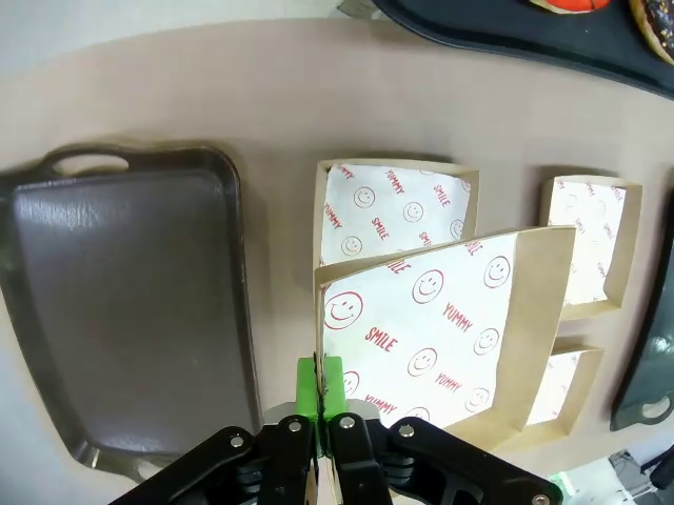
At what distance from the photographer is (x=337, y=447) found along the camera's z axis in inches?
3.56

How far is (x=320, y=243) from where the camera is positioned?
0.327 m

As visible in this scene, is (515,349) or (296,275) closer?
(515,349)

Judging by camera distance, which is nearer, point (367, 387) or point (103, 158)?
point (367, 387)

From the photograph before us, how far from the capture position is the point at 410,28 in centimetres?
27.0

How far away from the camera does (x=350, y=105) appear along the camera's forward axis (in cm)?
29.8

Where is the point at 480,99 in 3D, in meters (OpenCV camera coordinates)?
(0.132, -0.142, 0.299)

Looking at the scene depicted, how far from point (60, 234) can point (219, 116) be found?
0.649 feet

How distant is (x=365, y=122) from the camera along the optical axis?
11.92 inches

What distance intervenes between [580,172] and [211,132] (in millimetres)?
355

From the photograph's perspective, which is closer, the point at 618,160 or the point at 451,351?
the point at 451,351

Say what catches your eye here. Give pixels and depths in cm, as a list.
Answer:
- held box (442, 330): 17.7 cm

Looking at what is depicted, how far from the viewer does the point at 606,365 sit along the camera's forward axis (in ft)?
1.353

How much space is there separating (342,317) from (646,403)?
59.5cm

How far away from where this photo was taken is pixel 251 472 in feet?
0.285

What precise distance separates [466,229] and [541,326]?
5.55 inches

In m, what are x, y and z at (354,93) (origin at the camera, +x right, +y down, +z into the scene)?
(0.020, -0.138, 0.295)

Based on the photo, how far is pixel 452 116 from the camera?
0.303m
